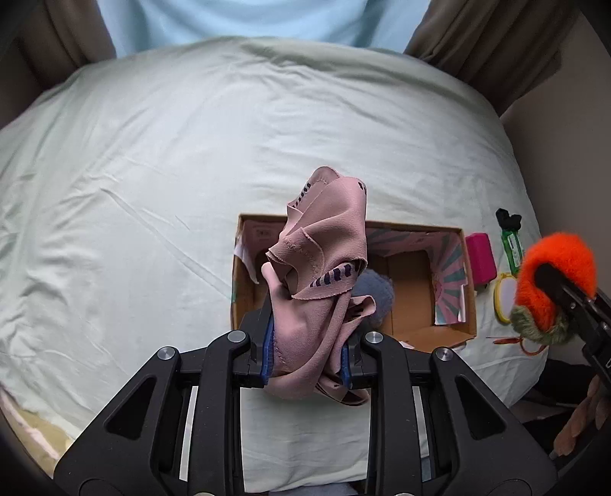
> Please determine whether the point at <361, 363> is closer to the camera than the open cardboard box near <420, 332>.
yes
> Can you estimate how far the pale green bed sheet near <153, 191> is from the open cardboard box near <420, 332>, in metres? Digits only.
0.537
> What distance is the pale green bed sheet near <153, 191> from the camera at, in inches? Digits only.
14.7
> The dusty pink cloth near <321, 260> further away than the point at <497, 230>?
no
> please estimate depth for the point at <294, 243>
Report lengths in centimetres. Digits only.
10.2
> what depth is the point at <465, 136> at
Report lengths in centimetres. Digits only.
55.8
